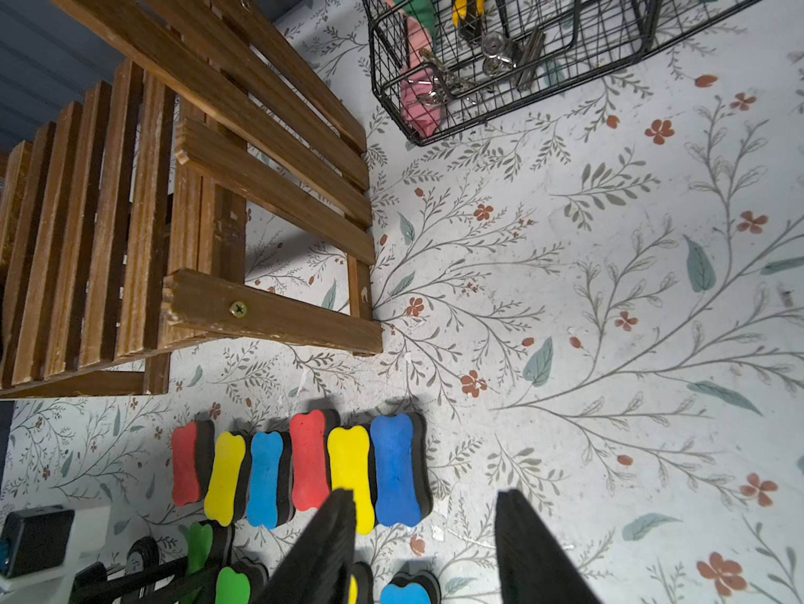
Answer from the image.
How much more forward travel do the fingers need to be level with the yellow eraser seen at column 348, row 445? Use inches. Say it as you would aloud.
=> Five inches
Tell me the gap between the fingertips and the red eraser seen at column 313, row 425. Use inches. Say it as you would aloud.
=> Nine inches
